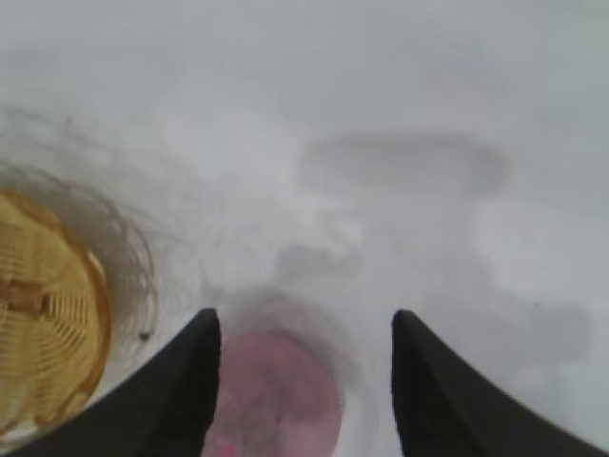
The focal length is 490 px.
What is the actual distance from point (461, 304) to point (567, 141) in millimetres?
78

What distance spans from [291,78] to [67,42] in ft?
0.363

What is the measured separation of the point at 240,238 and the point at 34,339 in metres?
0.103

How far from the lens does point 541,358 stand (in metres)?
0.198

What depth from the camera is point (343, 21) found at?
212 millimetres

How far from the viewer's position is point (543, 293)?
0.198 meters

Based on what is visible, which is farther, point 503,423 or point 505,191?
point 505,191

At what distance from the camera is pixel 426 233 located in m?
0.206

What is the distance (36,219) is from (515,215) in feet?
0.624

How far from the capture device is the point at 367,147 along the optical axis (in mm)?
210

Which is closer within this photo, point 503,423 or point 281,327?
point 503,423

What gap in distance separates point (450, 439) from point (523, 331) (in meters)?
0.136

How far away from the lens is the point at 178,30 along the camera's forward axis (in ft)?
0.737

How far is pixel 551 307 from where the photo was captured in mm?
198

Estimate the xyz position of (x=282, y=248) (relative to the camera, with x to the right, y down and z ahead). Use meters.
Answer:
(-0.011, 0.013, 0.216)

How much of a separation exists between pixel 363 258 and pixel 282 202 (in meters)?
0.044

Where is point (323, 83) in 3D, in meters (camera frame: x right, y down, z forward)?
(0.007, -0.059, 0.213)

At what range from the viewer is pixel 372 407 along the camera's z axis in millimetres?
210

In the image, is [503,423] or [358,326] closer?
[503,423]

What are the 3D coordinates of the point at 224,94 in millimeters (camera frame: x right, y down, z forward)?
(-38, -56, 221)

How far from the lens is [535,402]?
0.199 m
